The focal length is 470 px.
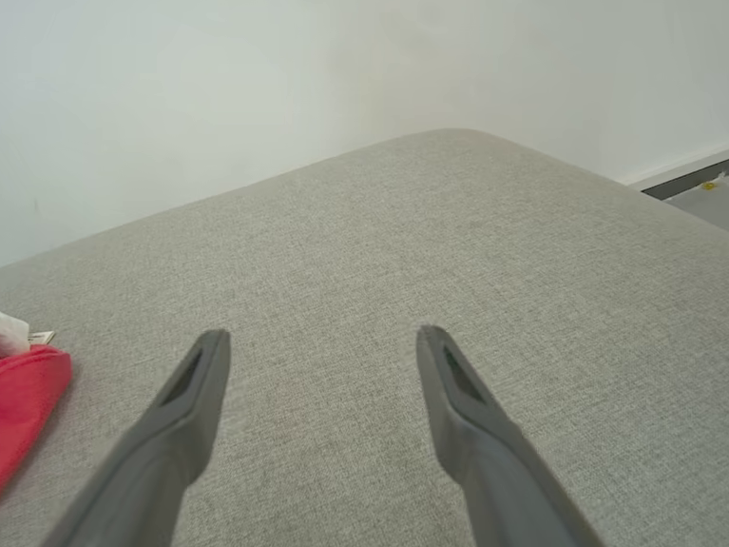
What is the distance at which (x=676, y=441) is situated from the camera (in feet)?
0.530

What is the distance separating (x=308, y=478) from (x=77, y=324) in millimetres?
193

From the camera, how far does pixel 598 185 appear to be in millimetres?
327

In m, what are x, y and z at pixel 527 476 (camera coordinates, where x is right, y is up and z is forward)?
(0.025, -0.031, 0.068)

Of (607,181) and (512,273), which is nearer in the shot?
(512,273)

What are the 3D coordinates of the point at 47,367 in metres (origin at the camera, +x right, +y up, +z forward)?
(-0.154, -0.045, 0.210)

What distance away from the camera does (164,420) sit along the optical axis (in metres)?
0.078

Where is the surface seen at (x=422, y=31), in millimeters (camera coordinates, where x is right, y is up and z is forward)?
(73, 307, 630)

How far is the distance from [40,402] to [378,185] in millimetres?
278

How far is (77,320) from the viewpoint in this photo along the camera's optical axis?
27.6 centimetres

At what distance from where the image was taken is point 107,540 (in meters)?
0.056

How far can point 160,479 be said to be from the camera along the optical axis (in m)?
0.069

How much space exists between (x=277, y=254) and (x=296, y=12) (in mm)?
396

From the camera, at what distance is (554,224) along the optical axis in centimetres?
29.0

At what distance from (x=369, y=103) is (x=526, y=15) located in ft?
0.775

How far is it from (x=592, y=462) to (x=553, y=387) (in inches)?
1.37

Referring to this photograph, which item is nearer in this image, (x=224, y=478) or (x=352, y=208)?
(x=224, y=478)

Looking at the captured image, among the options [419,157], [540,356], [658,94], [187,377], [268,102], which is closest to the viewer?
[187,377]

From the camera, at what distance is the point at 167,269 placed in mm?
314

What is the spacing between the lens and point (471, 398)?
8.5 centimetres

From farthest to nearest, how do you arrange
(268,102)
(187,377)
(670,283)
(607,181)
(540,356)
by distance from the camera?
1. (268,102)
2. (607,181)
3. (670,283)
4. (540,356)
5. (187,377)

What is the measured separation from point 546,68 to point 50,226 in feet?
2.323

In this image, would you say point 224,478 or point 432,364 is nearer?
point 432,364
